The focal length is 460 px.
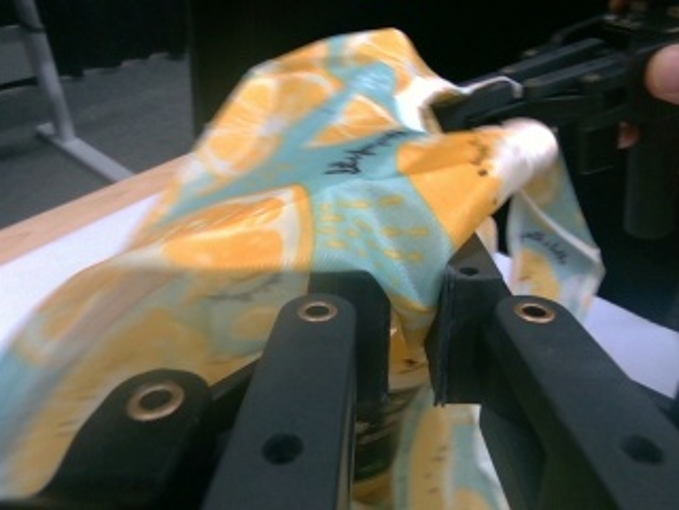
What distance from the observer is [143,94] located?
2078 millimetres

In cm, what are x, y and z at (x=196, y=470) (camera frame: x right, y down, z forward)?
(-1.7, 2.6, 5.7)

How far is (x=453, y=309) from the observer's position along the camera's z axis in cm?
8.0

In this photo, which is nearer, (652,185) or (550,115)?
(550,115)

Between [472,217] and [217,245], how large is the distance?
0.053 m

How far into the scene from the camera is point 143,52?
2276 mm

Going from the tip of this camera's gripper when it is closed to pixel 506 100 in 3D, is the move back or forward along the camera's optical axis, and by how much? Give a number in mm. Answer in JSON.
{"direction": "forward", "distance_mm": 82}

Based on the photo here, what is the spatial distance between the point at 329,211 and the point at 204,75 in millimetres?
1408

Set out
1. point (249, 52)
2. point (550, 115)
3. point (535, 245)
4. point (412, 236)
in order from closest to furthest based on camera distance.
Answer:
point (412, 236)
point (550, 115)
point (535, 245)
point (249, 52)

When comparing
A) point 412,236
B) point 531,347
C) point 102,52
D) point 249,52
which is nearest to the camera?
point 531,347

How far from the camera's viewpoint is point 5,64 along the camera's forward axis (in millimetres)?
1439

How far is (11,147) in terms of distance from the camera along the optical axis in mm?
1645

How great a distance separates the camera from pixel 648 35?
177 mm

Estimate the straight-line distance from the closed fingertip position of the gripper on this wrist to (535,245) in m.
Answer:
0.136

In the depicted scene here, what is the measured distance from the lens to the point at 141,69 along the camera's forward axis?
2.290 m

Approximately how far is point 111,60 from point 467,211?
98.53 inches

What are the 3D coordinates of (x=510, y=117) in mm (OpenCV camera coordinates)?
(72, -58, 189)

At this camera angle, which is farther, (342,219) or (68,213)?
(68,213)

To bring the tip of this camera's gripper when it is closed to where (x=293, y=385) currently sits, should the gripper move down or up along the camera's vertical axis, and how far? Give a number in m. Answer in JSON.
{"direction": "down", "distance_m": 0.021}

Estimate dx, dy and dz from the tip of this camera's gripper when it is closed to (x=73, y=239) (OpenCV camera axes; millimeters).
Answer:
(-220, -8, 266)

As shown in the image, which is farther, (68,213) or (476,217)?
(68,213)

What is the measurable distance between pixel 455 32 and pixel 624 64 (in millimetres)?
980

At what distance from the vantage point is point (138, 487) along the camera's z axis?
49mm

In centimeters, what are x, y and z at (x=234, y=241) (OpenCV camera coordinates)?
(-2.1, -0.3, 9.6)

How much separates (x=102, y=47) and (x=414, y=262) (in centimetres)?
246.6

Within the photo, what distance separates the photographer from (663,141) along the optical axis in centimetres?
20.2
